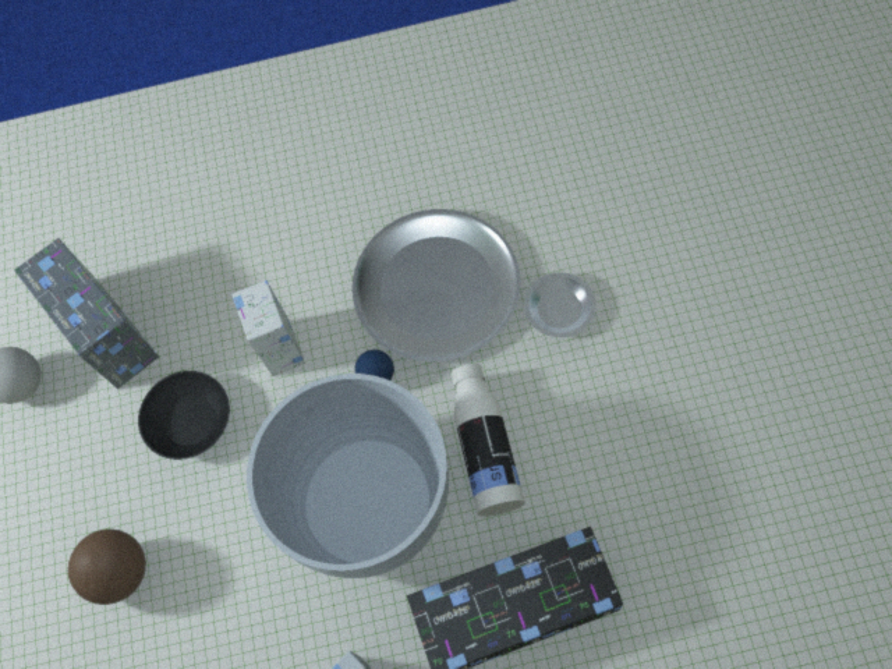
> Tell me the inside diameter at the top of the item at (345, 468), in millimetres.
158
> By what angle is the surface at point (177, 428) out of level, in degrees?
0
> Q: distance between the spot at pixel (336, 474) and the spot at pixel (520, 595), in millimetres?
212
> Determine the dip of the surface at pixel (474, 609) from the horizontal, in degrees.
0
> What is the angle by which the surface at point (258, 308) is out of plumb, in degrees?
90
